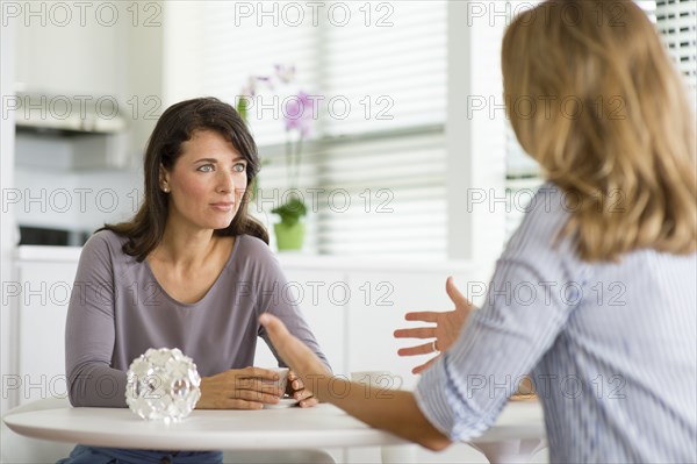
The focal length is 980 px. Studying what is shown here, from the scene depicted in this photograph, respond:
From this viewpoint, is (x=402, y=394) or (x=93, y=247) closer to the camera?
(x=402, y=394)

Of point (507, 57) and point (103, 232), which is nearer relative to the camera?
point (507, 57)

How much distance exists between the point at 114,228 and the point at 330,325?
1.27 meters

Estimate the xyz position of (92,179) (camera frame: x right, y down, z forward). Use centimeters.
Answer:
(-145, -30, 557)

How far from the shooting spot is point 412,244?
4070mm

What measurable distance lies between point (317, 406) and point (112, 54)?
3896 millimetres

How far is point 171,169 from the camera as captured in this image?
223 centimetres

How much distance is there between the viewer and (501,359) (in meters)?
1.21

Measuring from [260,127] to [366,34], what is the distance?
2.54ft

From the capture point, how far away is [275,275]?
2264mm

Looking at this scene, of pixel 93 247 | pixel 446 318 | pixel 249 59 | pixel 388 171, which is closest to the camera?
pixel 446 318

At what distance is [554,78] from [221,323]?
1.14 metres

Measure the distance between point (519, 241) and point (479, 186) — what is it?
2.56 m

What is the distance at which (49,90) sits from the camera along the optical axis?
505 centimetres

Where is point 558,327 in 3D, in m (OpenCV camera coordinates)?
(0.26, 0.12, 1.21)

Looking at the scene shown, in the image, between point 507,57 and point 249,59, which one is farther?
point 249,59

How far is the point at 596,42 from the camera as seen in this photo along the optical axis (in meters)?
1.22

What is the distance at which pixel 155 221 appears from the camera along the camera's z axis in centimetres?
222

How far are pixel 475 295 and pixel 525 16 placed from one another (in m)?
2.38

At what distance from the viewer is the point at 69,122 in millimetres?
5203

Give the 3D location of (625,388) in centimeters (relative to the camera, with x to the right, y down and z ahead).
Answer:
(34, 19, 119)

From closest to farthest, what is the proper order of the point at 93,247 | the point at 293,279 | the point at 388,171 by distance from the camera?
the point at 93,247, the point at 293,279, the point at 388,171

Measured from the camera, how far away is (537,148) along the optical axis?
4.10 feet
